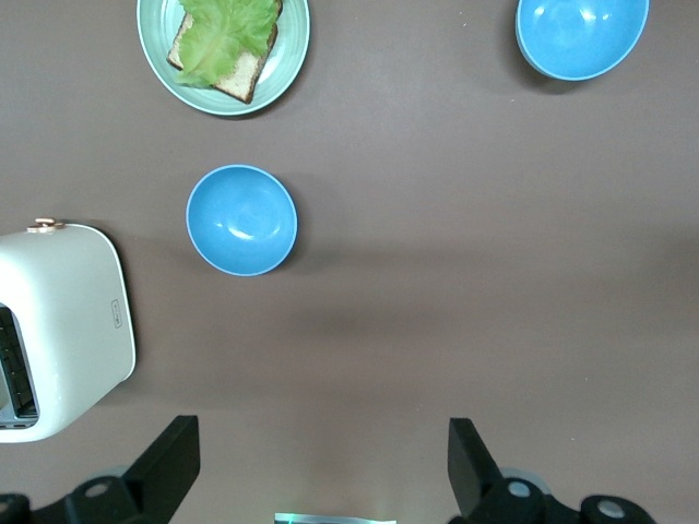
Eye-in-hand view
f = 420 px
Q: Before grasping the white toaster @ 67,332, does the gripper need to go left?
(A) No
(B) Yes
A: (B)
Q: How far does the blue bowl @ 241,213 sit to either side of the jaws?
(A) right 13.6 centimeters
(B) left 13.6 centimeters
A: (B)
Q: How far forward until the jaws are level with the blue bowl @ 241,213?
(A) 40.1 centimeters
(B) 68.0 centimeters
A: (A)
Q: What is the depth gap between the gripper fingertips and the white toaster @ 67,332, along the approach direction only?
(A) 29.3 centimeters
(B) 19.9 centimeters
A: (A)
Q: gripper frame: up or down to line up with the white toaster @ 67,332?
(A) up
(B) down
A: (B)
